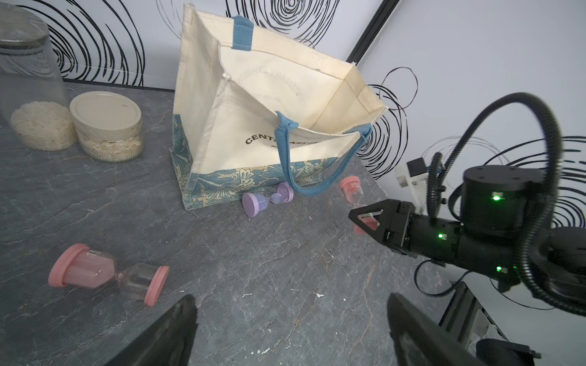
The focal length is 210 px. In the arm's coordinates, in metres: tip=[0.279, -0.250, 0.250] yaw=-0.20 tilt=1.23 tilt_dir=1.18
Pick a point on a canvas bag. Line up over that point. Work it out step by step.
Canvas bag: pixel (251, 117)
Going straight down, the gripper lands at: (201, 346)
Gap right in the image ≈ -0.025 m, after correcting for the viewing angle (in raw pixels, the point is right of the landing spot)
Gap up in the image ≈ 0.206 m
Image right, in the arm's axes = (cos(yaw), sin(yaw)) = (cos(-0.20), sin(-0.20)) = (0.980, -0.199)
Image up, in the arm's axes = (-sin(yaw), cos(yaw)) = (0.199, 0.980)
Move = gap right * image right + gap up * image up = -0.025 * (0.980, -0.199) + 0.206 * (0.199, 0.980) = (0.016, 0.207) m
Target = tip + move = (0.279, -0.250) + (0.016, 0.207) = (0.295, -0.043) m
Distance to move = sqrt(0.016^2 + 0.207^2) = 0.208 m
Lined up to begin with (within 0.02 m)? 0.208 >= 0.02, so no
